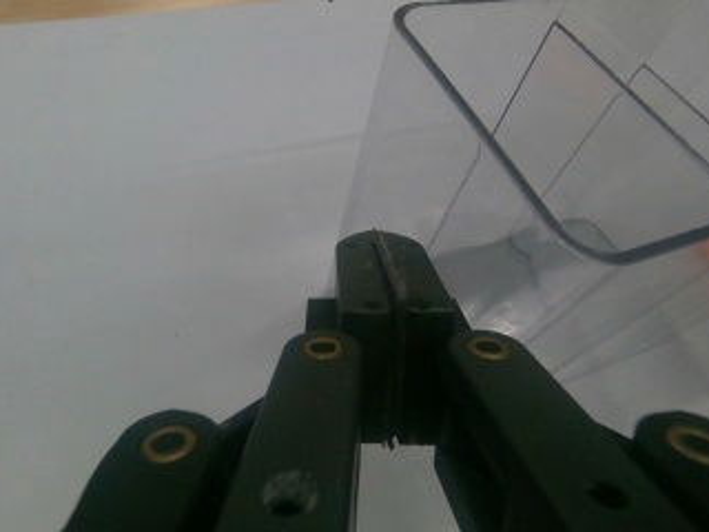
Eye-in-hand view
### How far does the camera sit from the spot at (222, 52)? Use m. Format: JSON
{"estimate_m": 0.241}

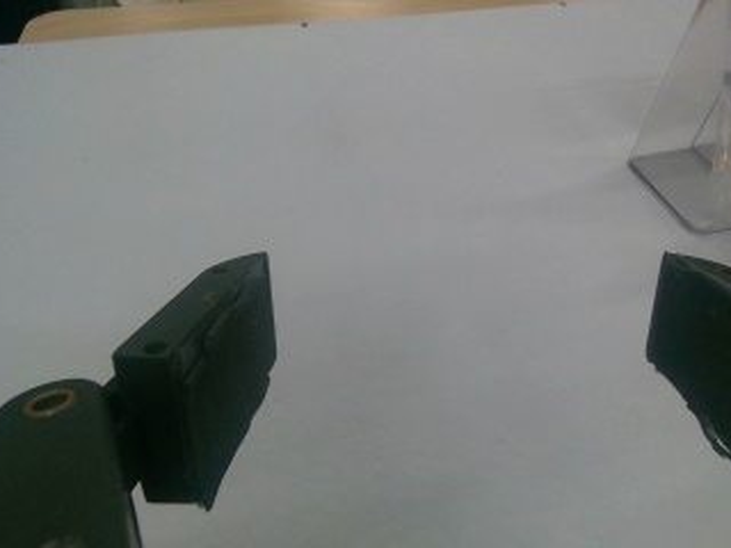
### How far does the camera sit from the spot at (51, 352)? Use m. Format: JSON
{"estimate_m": 0.184}

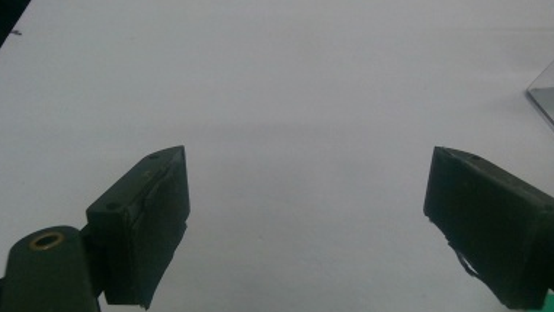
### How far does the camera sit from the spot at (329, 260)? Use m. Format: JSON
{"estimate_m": 0.138}

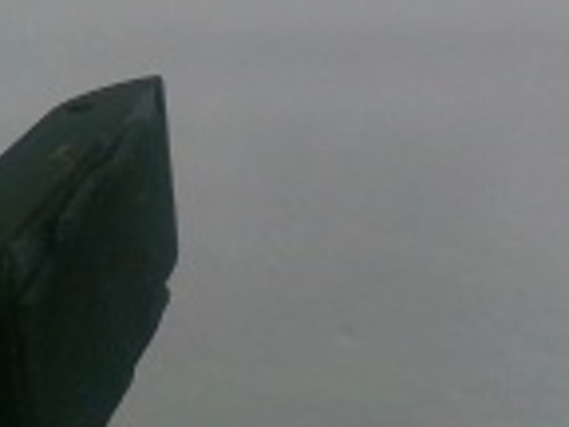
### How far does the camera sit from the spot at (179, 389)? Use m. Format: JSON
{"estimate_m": 0.145}

